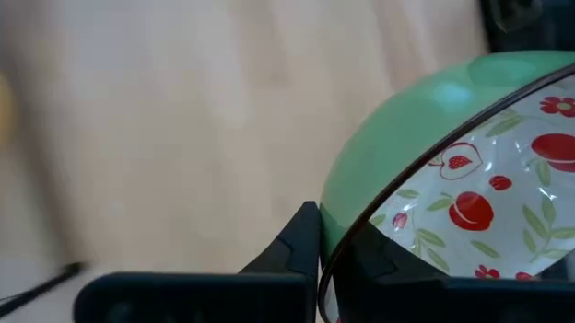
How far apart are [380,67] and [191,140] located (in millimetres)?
208

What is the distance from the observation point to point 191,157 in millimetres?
310

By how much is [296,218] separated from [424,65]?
277mm

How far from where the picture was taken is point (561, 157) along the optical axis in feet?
0.41

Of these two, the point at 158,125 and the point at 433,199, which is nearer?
the point at 433,199

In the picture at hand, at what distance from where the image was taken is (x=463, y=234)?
0.14 metres

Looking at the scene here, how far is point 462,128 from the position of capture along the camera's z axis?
6.9cm

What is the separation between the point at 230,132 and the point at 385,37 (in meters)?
0.18

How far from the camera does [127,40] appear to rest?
12.23 inches

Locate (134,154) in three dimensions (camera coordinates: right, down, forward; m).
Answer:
(-0.162, -0.008, 0.314)

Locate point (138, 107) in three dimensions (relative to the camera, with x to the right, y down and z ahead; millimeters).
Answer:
(-156, -57, 312)

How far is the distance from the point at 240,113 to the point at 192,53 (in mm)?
80

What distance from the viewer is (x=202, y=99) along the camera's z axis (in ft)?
1.01

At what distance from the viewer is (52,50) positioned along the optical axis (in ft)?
1.05

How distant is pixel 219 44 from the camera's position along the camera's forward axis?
1.010ft

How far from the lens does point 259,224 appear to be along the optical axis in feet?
1.02

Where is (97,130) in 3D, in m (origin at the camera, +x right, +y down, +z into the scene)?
(-0.204, -0.034, 0.317)

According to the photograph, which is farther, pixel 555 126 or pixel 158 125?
pixel 158 125

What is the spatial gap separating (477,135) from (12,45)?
0.45 meters

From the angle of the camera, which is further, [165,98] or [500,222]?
[165,98]

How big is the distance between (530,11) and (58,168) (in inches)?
20.30
